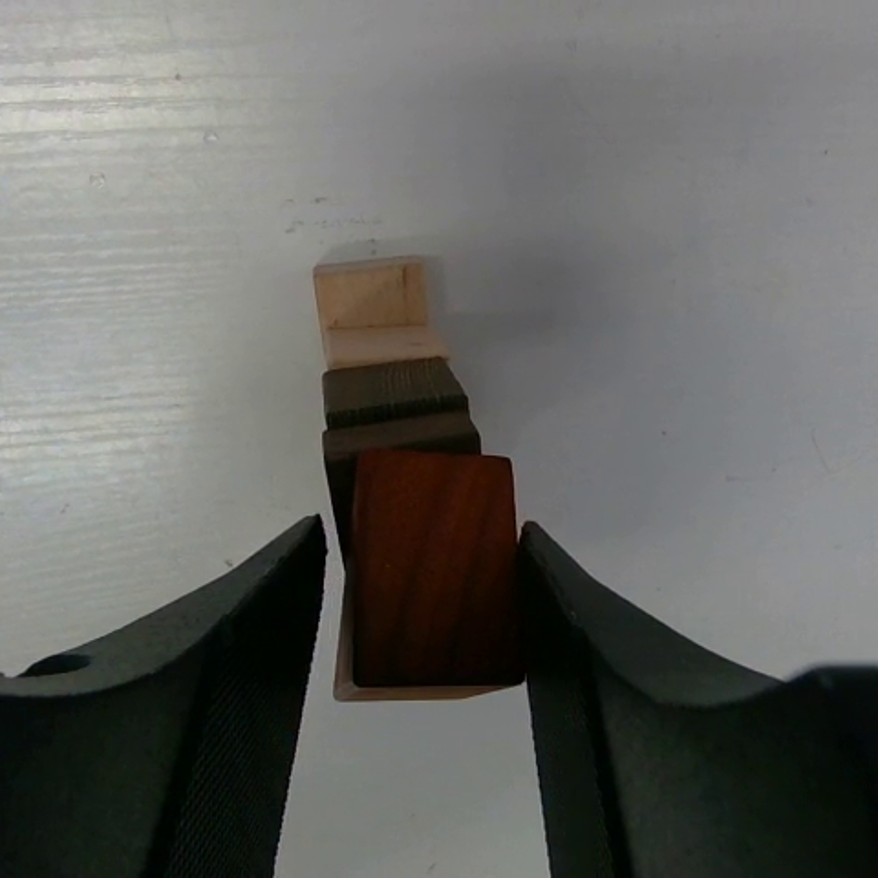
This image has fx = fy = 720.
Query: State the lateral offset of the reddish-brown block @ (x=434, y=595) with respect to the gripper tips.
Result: 4 mm right.
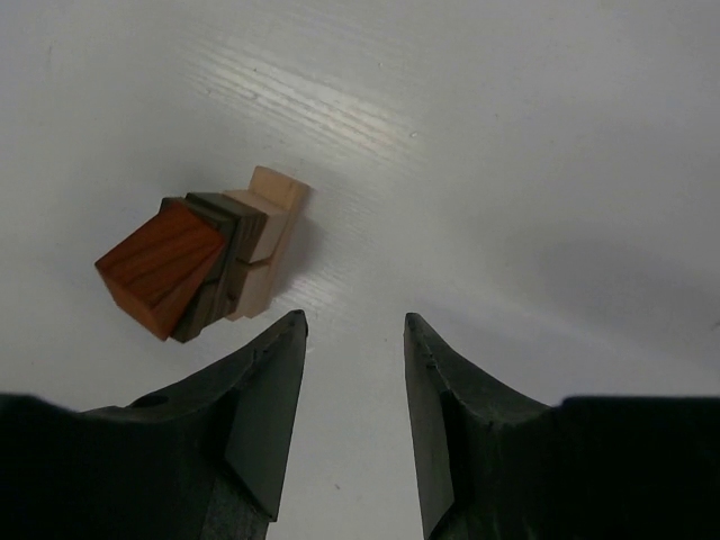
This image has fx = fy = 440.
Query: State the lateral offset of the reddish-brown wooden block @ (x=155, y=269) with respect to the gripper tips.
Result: 79 mm left.
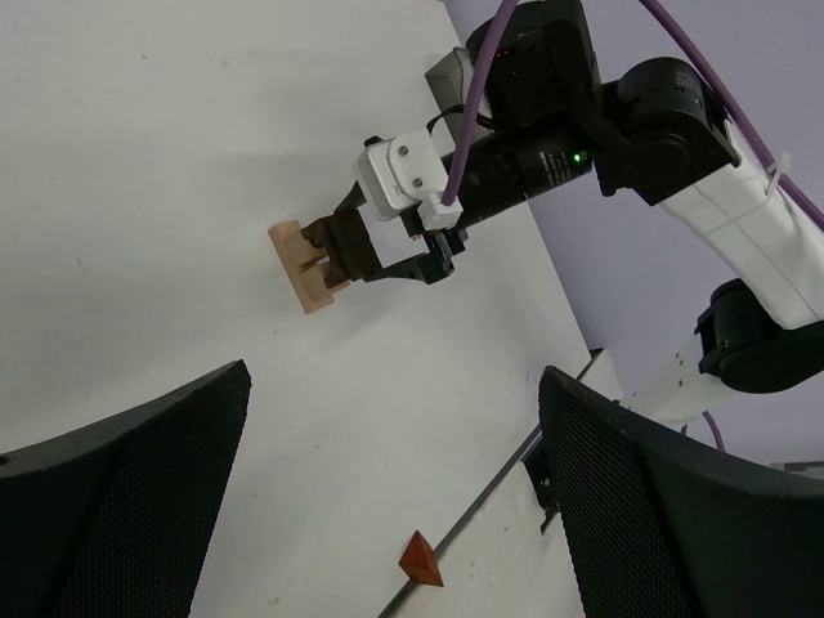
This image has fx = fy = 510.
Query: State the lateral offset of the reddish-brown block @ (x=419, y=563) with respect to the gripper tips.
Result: 14 mm right.
